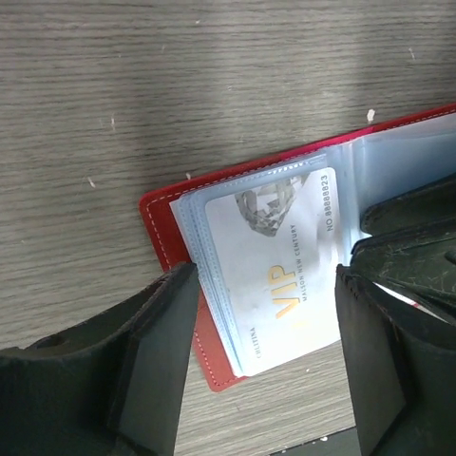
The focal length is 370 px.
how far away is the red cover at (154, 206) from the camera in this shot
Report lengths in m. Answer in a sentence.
Looking through the camera, the red cover at (154, 206) is about 0.143m away.
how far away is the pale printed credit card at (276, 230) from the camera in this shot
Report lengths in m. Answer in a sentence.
Looking through the camera, the pale printed credit card at (276, 230) is about 0.153m away.
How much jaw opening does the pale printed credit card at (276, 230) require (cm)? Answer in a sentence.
To fit around the pale printed credit card at (276, 230), the fingers should spread 5.2cm.
